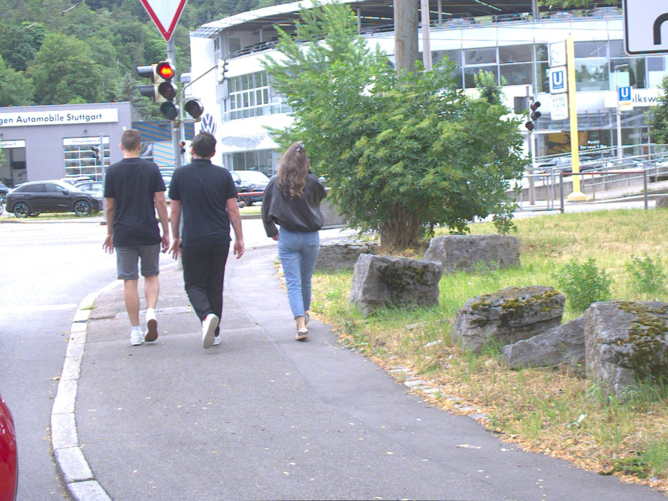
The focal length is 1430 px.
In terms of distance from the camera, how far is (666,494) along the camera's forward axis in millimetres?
6467

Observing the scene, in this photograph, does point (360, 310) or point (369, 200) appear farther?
point (369, 200)

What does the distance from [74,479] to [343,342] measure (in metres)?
4.57

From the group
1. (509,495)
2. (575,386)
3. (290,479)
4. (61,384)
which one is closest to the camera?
(509,495)

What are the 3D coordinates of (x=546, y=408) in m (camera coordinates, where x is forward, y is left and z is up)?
(8.06, -1.20, -0.89)

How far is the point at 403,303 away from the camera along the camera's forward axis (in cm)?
1229

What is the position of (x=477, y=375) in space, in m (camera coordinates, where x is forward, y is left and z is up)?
(9.74, -0.98, -0.85)

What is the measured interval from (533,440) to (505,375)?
77.1 inches

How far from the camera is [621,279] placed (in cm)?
1510

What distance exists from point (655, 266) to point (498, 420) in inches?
314

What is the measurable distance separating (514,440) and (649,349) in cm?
89

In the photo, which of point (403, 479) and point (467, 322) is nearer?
point (403, 479)

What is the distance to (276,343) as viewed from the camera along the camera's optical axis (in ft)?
38.7

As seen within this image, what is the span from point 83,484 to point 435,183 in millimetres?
12137

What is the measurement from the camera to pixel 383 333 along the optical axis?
38.3 ft

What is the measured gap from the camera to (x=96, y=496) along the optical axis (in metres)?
6.98

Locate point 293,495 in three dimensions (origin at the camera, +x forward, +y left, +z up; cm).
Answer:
(673, 19, -114)

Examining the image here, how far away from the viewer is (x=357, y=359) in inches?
429

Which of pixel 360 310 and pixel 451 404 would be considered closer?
pixel 451 404

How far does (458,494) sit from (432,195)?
12.6 meters

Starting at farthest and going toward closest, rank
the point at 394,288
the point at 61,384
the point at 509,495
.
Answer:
the point at 394,288 → the point at 61,384 → the point at 509,495

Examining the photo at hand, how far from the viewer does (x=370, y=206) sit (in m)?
19.8

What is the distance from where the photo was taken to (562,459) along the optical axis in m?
7.25
